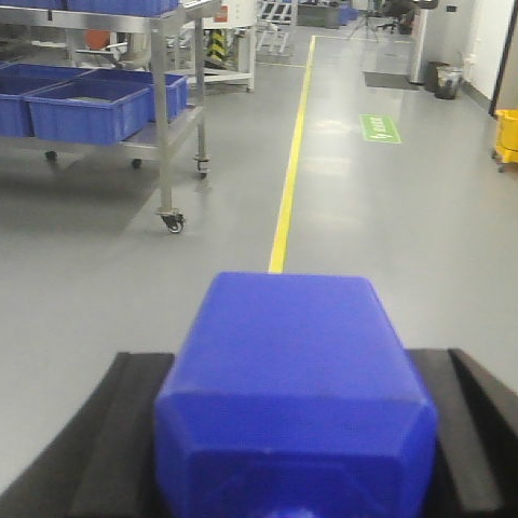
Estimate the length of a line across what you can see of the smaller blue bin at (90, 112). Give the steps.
Real span ≈ 47.7 cm
Endpoints: (31, 112), (147, 112)
Apparent span = 147 − 31 = 116 px
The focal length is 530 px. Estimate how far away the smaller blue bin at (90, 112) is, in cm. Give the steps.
Distance = focal length × real span / apparent span = 530 × 47.7 / 116 = 217.9 cm
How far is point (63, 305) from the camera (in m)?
1.804
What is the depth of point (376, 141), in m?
3.656
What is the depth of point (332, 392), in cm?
7.9
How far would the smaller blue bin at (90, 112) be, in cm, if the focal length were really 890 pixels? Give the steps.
Distance = focal length × real span / apparent span = 890 × 47.7 / 116 = 366.0 cm
